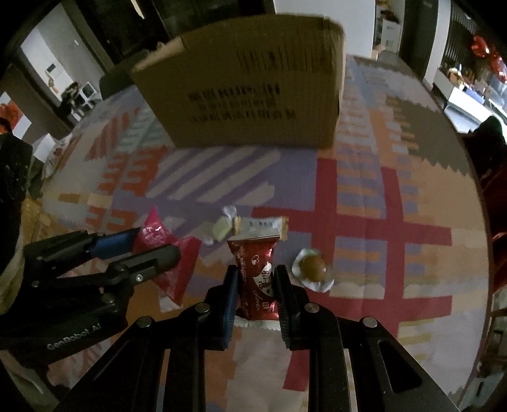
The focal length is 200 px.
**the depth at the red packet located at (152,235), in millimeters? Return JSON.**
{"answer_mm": 132}

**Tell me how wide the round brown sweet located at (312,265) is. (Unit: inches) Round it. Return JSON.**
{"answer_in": 1}

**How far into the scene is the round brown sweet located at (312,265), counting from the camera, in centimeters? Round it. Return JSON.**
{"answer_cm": 17}

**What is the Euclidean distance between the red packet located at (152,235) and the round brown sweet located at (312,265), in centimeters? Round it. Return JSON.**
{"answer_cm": 14}

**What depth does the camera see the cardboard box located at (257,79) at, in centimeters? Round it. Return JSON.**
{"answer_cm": 15}

